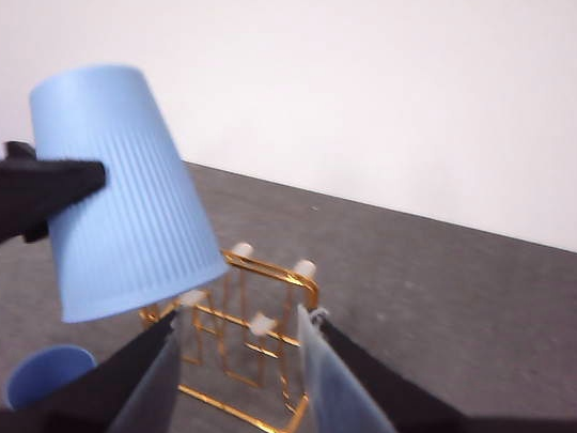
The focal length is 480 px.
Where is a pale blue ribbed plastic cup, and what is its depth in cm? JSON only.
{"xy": [137, 245], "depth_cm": 20.2}
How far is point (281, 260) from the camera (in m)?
0.752
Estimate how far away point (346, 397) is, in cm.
9.5
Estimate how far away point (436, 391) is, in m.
0.555
